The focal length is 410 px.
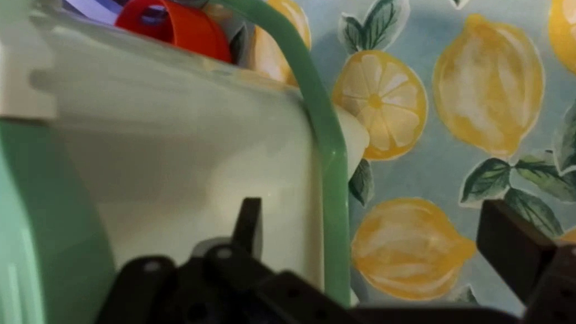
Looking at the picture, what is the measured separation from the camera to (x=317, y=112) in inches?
8.58

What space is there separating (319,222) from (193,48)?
0.626 feet

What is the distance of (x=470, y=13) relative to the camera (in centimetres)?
25.2

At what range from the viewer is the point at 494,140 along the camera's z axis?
24.3 centimetres

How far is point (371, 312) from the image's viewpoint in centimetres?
9.4

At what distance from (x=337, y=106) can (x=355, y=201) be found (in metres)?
0.073

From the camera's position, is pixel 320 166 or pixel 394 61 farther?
pixel 394 61

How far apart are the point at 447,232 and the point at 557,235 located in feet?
0.200

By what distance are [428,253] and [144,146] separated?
20.0 centimetres

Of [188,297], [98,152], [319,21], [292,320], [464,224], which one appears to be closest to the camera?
[292,320]

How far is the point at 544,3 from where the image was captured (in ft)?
0.744

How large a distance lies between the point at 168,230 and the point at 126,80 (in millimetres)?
57

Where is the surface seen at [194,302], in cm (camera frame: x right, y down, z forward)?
(-2.6, 3.9, 11.2)

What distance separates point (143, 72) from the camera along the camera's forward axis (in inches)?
5.81

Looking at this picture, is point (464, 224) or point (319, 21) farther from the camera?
point (319, 21)

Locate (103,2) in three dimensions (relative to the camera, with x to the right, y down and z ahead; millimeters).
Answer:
(-161, -139, 359)

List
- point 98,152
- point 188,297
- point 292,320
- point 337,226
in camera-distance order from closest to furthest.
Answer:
1. point 292,320
2. point 188,297
3. point 98,152
4. point 337,226

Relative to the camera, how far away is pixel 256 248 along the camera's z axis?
13.6cm

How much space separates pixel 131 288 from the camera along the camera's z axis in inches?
3.91

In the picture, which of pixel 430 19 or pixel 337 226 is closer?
pixel 337 226

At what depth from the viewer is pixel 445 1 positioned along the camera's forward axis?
0.860 feet

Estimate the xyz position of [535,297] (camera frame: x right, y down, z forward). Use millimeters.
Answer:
(54, 30, 88)

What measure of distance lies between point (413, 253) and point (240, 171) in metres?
0.152
